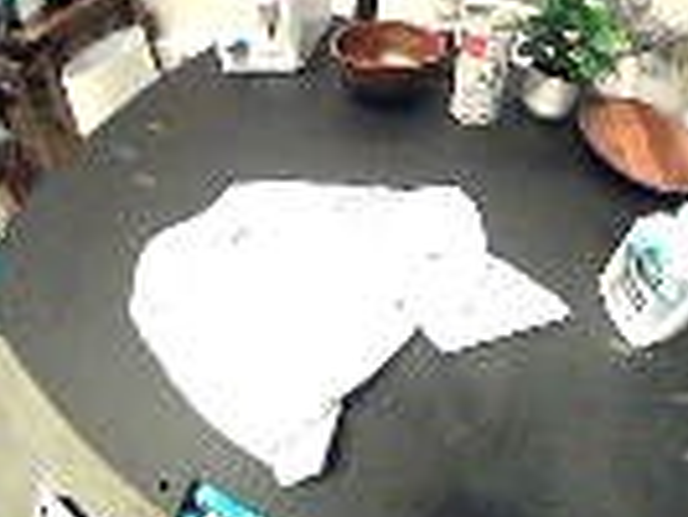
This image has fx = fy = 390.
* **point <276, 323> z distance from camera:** 39.8 centimeters
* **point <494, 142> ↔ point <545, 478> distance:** 46.4 centimeters
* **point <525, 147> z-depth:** 53.3 centimeters
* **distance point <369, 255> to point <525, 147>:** 32.7 centimeters
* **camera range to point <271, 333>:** 39.2 centimeters
